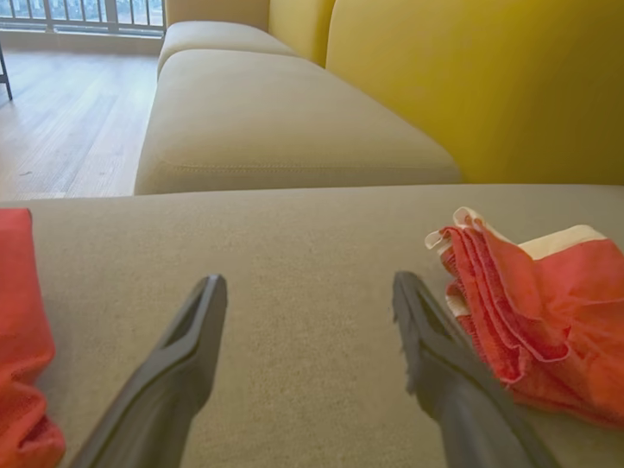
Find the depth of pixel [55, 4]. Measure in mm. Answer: 2673 mm
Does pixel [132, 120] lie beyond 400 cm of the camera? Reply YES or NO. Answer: NO
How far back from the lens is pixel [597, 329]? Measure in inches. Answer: 9.8 in
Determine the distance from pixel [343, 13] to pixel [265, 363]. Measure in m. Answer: 1.275 m
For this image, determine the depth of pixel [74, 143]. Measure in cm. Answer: 141.9 cm
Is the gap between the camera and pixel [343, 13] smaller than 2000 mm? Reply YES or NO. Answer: YES
